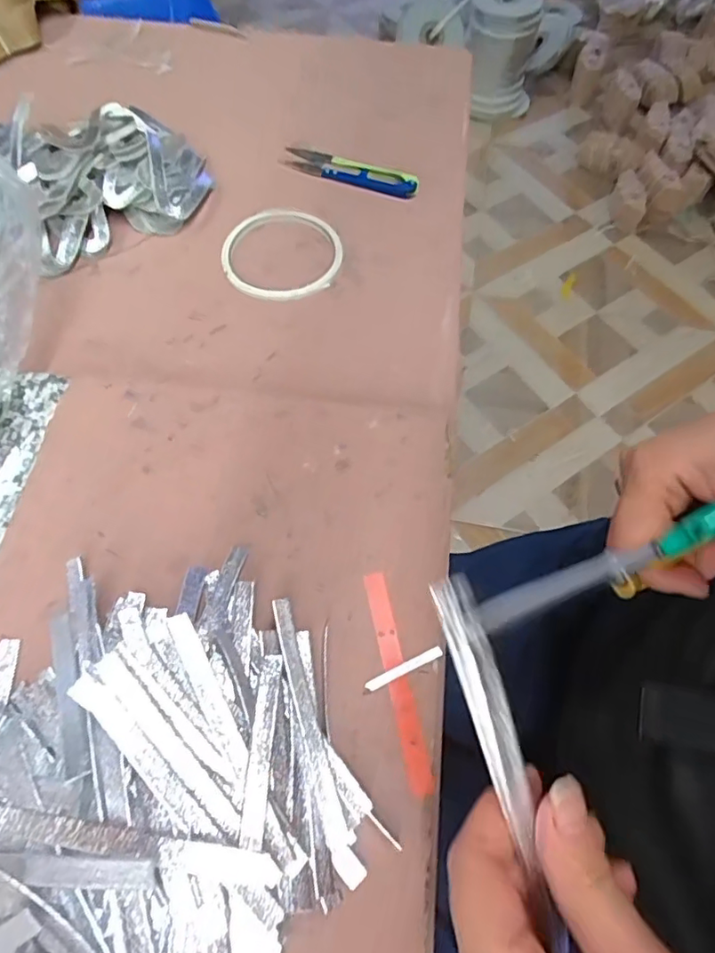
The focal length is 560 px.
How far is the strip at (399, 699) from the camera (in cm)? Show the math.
Edges: (371, 574), (425, 797)
True size ~ 11.0 cm
Size in pixels = sqrt((425 - 371)**2 + (797 - 574)**2) = 229 px
Depth = focal length * true size / size in pixels = 560 * 11.0 / 229 = 26.9 cm
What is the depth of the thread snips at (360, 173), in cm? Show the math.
Edges: (289, 156), (418, 189)
True size ~ 11.1 cm
Size in pixels = sqrt((418 - 289)**2 + (189 - 156)**2) = 133 px
Depth = focal length * true size / size in pixels = 560 * 11.1 / 133 = 46.7 cm
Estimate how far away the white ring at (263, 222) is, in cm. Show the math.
Edges: (220, 255), (343, 255)
True size ~ 9.2 cm
Size in pixels = 343 - 220 = 123 px
Depth = focal length * true size / size in pixels = 560 * 9.2 / 123 = 41.9 cm
